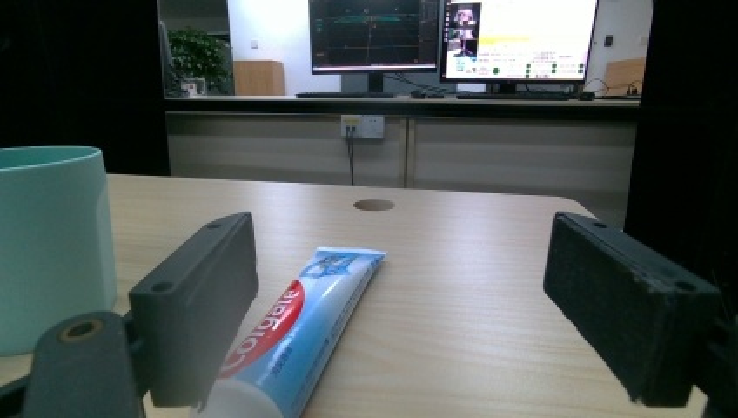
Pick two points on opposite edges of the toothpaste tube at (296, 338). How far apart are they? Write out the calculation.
True size ≈ 3.6 cm
Endpoints: (263, 318), (328, 359)
Apparent size = √((328 − 263)² + (359 − 318)²) = 77 px
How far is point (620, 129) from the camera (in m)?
1.364
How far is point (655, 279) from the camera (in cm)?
5.8
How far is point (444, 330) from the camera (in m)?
0.225
